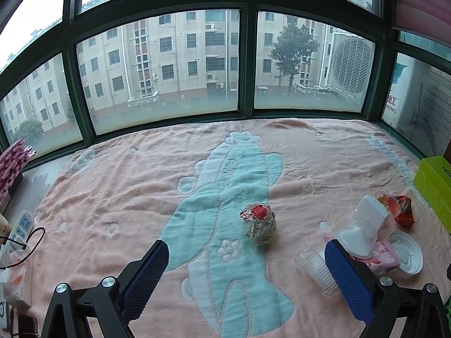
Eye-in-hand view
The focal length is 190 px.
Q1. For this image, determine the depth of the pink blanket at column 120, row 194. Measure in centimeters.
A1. Approximately 36.0 centimeters.

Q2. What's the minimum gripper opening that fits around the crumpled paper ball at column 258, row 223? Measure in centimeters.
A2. Approximately 4.7 centimeters.

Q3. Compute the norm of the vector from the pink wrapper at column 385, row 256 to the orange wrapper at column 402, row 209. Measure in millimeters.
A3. Approximately 161 millimeters.

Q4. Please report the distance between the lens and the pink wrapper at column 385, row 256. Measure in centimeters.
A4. Approximately 21.0 centimeters.

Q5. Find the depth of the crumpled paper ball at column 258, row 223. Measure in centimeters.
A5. Approximately 26.9 centimeters.

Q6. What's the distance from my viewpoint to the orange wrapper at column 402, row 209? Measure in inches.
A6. Approximately 11.7 inches.

